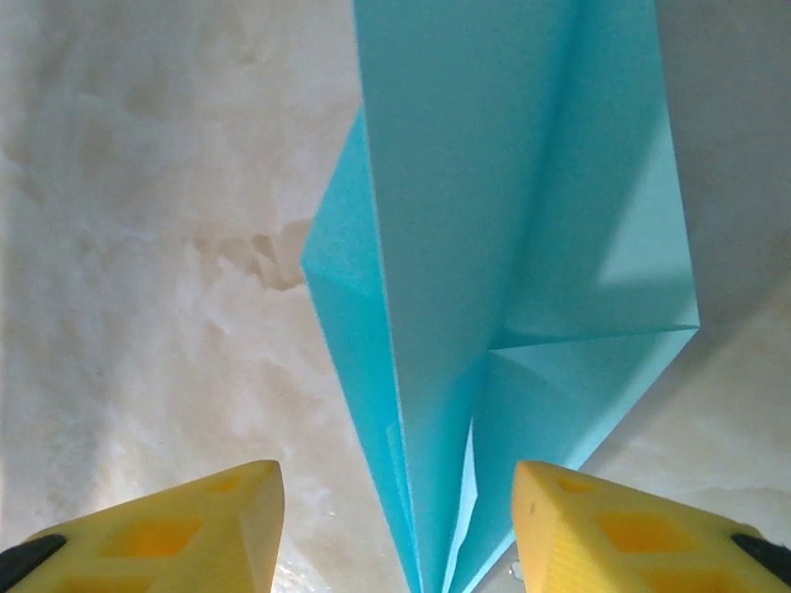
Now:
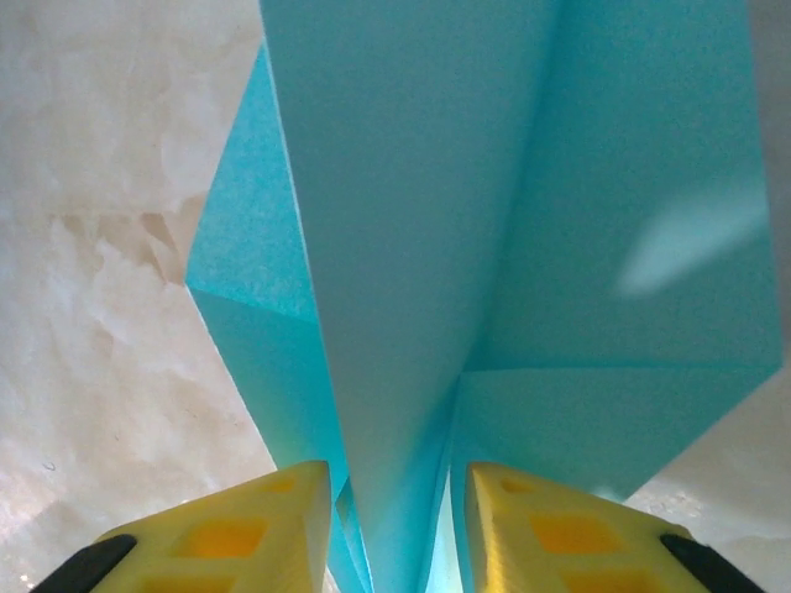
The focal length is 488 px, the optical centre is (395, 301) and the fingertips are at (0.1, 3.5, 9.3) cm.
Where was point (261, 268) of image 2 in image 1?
[348, 262]
